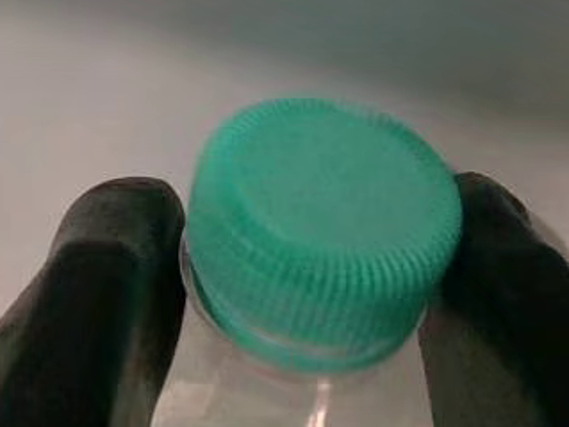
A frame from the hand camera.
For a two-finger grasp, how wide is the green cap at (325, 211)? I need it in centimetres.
3.0 centimetres

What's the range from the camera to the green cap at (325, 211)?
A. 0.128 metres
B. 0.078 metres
B

